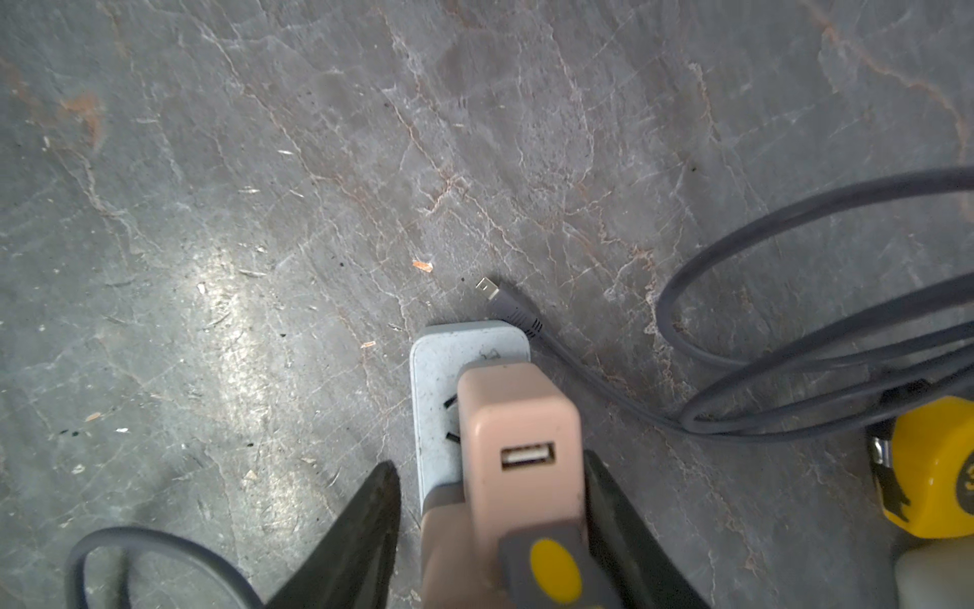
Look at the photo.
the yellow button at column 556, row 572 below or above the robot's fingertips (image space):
below
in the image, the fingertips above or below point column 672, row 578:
above
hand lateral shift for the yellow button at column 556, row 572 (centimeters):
right 1.5
